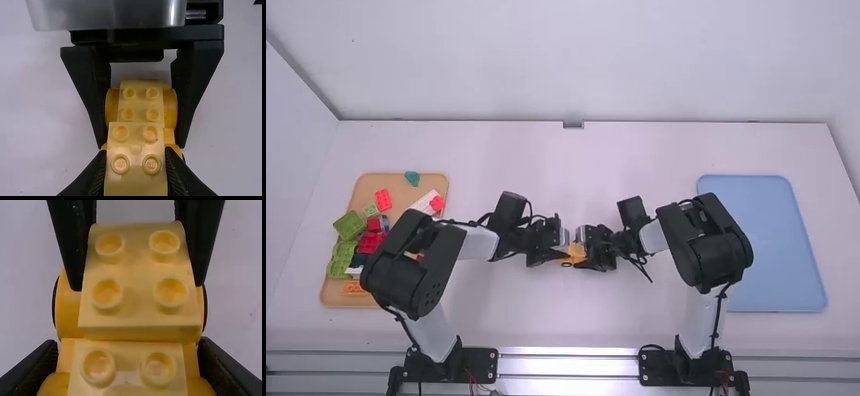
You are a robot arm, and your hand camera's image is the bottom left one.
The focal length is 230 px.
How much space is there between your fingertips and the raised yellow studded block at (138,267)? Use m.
Approximately 0.045 m.
